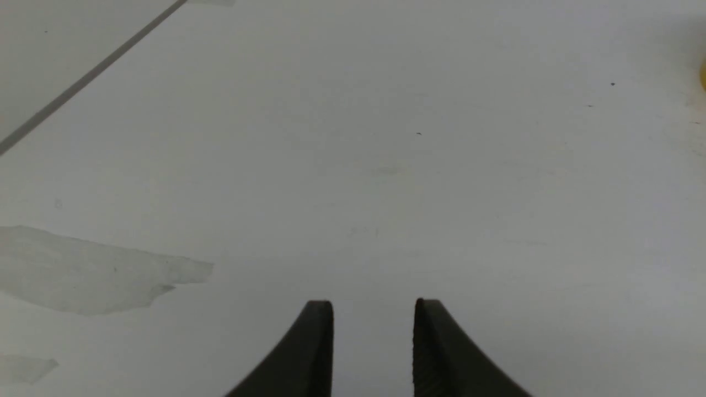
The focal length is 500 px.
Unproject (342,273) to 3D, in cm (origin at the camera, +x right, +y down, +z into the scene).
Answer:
(-0.7, 3.9, 27.9)

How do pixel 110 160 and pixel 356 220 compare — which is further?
pixel 110 160

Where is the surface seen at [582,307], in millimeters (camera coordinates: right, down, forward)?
(120, 55, 266)

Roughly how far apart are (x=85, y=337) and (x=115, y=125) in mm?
185

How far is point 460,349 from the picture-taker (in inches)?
3.58

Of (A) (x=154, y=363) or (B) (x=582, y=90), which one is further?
(B) (x=582, y=90)

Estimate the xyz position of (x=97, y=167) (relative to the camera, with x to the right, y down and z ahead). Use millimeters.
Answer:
(-175, -25, 340)

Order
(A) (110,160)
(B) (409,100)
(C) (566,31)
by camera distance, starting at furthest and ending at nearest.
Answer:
(C) (566,31), (B) (409,100), (A) (110,160)

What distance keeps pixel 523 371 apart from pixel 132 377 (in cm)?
18.4

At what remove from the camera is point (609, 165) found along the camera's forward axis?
353mm

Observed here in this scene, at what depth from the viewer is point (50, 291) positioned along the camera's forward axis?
267 millimetres

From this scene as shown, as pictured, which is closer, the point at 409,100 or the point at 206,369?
the point at 206,369

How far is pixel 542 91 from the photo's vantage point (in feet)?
1.384

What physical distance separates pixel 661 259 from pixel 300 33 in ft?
1.199

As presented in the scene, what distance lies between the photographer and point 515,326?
257 mm

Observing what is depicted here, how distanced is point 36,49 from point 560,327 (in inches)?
19.26

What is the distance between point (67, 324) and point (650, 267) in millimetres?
317

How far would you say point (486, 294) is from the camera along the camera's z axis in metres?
0.271

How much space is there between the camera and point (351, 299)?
26.7 cm

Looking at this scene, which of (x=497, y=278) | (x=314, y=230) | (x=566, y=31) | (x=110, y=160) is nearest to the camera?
(x=497, y=278)

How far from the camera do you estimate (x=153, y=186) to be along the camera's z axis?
12.89 inches

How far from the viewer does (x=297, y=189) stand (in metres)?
0.328

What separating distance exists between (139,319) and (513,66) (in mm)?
371
